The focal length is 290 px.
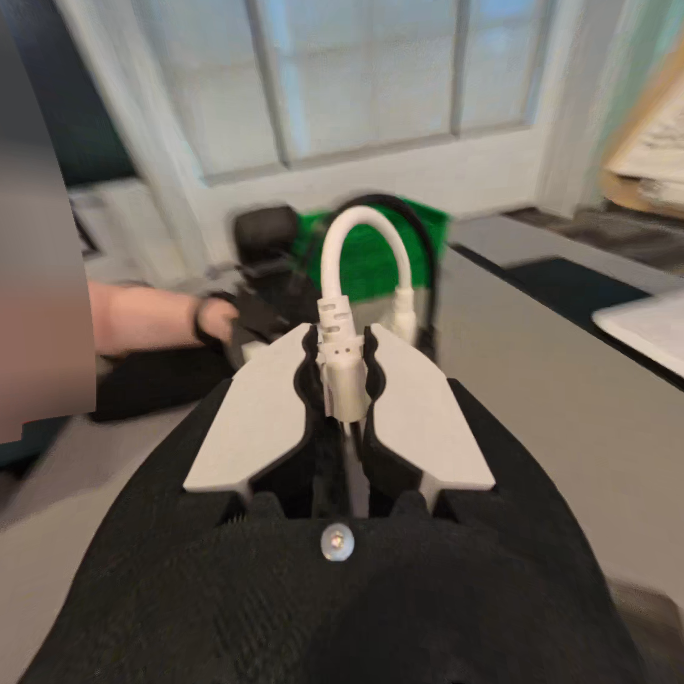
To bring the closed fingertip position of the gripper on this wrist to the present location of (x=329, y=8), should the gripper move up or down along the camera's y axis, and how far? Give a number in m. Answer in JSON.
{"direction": "up", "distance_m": 2.335}

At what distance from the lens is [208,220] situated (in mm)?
2533

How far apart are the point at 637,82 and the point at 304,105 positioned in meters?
2.571

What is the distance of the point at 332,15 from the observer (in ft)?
6.679

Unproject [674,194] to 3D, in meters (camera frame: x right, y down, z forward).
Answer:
(0.253, -0.112, 0.218)

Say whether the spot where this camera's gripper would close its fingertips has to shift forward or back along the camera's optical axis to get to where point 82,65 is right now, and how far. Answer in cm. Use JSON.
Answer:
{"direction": "forward", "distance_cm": 77.5}

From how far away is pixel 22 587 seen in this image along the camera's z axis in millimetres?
196

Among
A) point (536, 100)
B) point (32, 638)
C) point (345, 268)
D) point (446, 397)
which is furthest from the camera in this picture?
point (536, 100)

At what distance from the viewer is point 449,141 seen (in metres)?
2.533

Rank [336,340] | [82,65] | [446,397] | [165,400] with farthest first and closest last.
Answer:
[82,65] > [165,400] > [336,340] > [446,397]

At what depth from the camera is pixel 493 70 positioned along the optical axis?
92.88 inches

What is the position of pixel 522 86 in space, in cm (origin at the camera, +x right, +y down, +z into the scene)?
(154.2, -218.1, 245.2)

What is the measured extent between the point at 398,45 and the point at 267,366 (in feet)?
10.206

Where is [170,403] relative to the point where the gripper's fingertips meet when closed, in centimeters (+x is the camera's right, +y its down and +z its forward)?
(-18.5, 7.3, 16.5)

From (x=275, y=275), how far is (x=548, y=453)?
0.257 metres

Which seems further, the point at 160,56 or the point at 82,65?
the point at 160,56

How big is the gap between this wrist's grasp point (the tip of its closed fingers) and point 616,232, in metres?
2.943

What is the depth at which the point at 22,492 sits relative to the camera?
25.6 cm

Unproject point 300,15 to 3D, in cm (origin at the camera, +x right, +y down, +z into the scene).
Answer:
(-29.0, -228.3, 200.9)

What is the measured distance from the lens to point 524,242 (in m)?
0.498

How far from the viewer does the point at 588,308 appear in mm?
333

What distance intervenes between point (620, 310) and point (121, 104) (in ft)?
8.772

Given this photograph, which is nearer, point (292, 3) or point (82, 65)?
point (82, 65)

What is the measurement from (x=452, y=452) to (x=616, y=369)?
0.292 m

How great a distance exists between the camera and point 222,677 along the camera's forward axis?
0.037 m

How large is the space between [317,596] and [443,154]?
10.498 ft

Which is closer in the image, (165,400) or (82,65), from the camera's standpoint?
(165,400)
